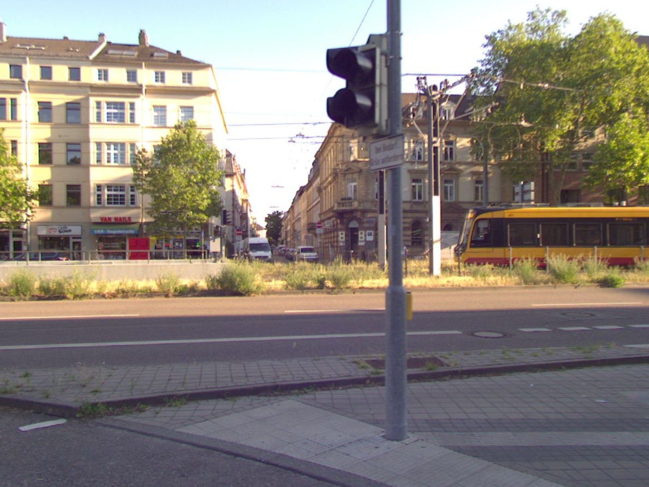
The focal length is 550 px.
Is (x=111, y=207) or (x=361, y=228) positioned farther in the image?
(x=361, y=228)

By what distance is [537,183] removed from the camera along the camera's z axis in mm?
54778

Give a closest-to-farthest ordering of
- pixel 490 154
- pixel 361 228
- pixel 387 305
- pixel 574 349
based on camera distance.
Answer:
pixel 574 349 → pixel 387 305 → pixel 490 154 → pixel 361 228

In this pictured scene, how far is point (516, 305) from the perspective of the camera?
42.5ft

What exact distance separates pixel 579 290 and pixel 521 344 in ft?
30.6

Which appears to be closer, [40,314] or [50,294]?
[40,314]

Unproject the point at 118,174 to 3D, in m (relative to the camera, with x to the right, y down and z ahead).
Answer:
(-17.26, -5.62, 45.03)

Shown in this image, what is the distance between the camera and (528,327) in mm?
9616

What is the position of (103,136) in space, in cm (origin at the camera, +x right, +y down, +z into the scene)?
(-1847, -867, 4483)

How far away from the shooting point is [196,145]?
3874 cm

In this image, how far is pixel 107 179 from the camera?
44843 millimetres

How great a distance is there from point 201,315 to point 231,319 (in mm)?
850

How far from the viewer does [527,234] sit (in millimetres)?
32370

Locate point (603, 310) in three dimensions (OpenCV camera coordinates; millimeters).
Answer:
(6080, 1420, 12233)

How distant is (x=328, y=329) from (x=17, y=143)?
43435 millimetres

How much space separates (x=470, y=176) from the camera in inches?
2116

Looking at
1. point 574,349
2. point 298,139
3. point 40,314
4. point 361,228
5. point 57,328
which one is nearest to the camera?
point 574,349

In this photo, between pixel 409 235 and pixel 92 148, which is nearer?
pixel 92 148

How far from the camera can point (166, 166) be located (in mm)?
39886

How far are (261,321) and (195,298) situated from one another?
440 centimetres

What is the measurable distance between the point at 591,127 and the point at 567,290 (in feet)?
136

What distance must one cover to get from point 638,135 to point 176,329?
35.5 metres

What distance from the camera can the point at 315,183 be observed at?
3054 inches
